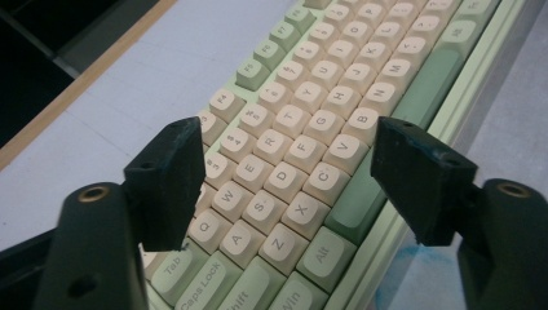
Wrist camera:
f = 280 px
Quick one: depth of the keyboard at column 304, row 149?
From where the picture was taken, the keyboard at column 304, row 149 is about 145 millimeters away.

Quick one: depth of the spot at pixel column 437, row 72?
From where the picture was taken, the spot at pixel column 437, row 72 is about 146 millimeters away.

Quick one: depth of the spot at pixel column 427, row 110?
From where the picture was taken, the spot at pixel column 427, row 110 is about 136 millimeters away.

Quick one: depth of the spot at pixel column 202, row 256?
From where the picture was taken, the spot at pixel column 202, row 256 is about 137 millimeters away.

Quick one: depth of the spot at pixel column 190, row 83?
From where the picture was taken, the spot at pixel column 190, row 83 is about 265 millimeters away.

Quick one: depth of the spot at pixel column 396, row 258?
From where the picture was taken, the spot at pixel column 396, row 258 is about 133 millimeters away.

